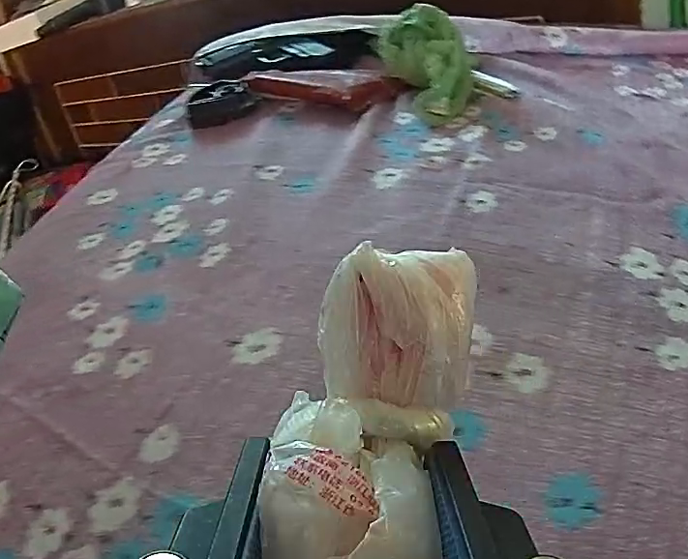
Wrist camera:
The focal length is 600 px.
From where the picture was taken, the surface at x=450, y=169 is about 387mm away.
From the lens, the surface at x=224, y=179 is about 439mm away.
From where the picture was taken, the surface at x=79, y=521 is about 215mm away.
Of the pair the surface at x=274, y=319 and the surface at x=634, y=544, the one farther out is the surface at x=274, y=319.
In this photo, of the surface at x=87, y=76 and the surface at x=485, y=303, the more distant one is the surface at x=87, y=76.
